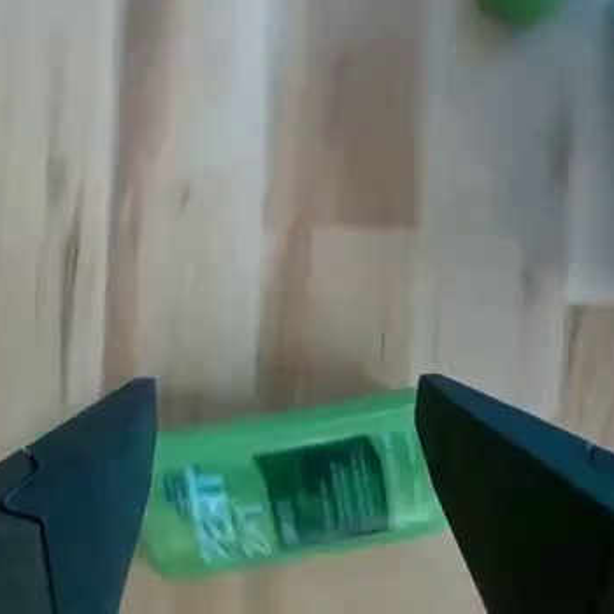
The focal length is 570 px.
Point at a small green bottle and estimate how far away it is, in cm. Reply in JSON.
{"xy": [288, 485], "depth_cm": 13.2}
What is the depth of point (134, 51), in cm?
16.0
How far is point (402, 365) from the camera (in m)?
0.160
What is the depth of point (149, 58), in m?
0.160
